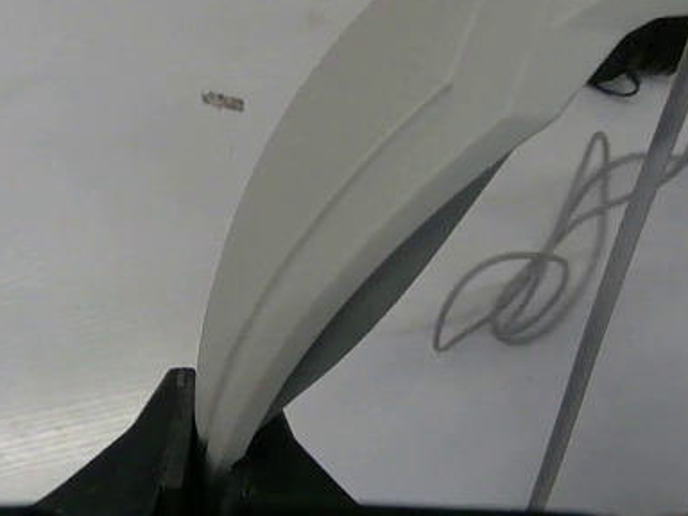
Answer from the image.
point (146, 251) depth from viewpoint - 0.47 meters
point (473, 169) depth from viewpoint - 0.09 meters
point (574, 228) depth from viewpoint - 0.53 meters
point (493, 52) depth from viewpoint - 0.09 meters
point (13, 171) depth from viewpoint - 0.47 meters
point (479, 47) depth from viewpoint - 0.09 meters
